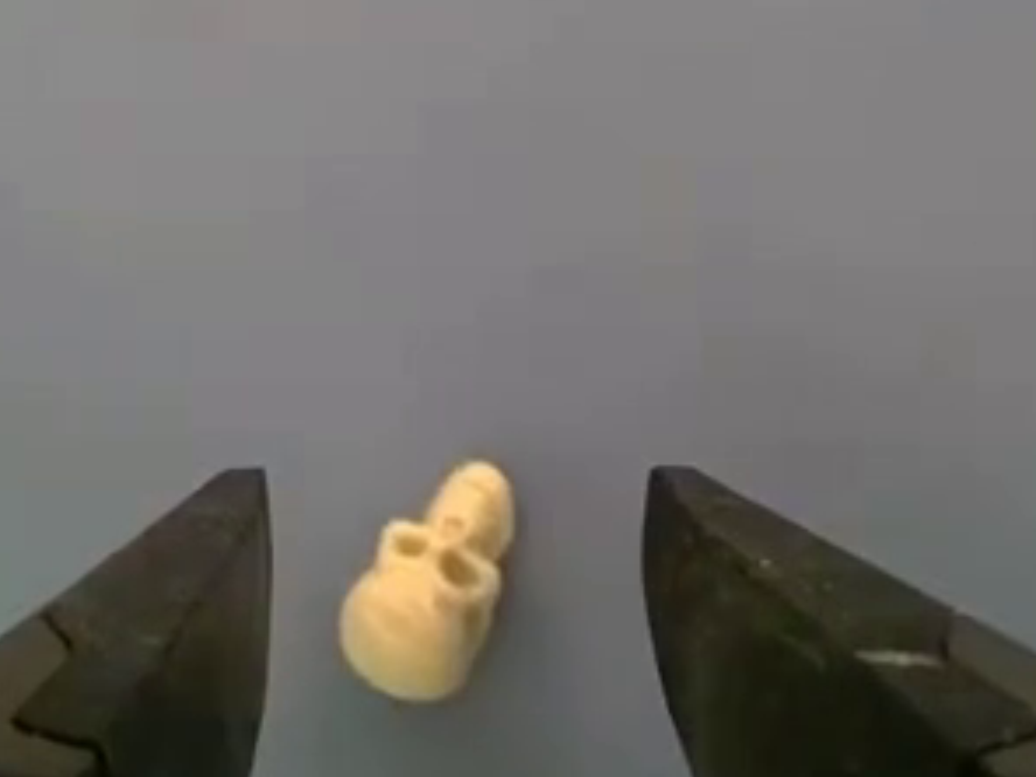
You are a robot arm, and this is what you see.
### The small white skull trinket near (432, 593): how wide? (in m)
0.014 m.

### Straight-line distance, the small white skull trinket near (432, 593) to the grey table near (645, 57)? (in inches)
2.6 in.

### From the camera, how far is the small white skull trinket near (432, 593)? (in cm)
11.7 cm.

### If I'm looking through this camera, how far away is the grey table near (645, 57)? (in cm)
13.1 cm.

